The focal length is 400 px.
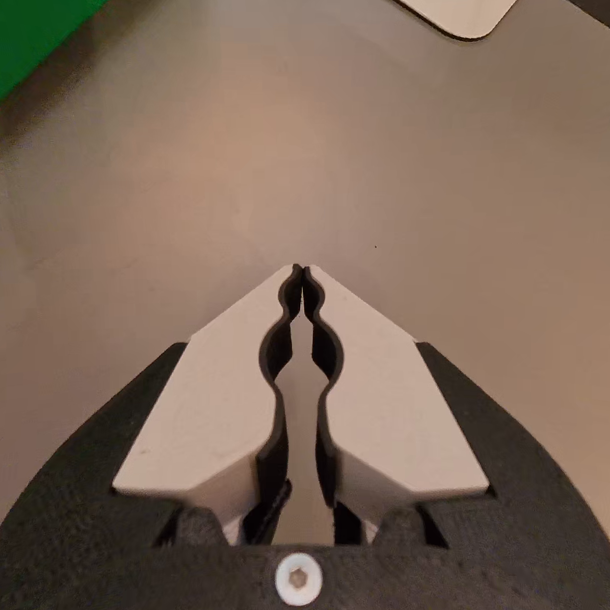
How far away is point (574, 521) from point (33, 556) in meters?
0.08

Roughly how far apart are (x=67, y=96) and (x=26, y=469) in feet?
0.65

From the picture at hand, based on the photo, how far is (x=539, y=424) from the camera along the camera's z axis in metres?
0.21

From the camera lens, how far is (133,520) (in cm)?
5.9

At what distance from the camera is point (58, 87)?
22.6 centimetres

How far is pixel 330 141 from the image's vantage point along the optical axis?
9.69 inches

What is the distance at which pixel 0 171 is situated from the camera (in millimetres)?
204

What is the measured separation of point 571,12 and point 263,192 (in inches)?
12.46

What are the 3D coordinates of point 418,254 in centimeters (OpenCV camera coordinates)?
(6.7, -2.9, 23.1)

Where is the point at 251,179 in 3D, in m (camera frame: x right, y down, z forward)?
(-0.031, -0.073, 0.228)

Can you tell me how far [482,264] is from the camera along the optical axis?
0.24 metres

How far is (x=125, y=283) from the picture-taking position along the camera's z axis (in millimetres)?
197

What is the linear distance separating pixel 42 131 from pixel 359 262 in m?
0.19

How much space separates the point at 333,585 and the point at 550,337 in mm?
227

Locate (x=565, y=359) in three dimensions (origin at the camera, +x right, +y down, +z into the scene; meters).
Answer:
(0.148, 0.031, 0.225)

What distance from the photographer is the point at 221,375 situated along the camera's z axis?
0.280ft

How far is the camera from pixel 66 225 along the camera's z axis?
0.20 metres
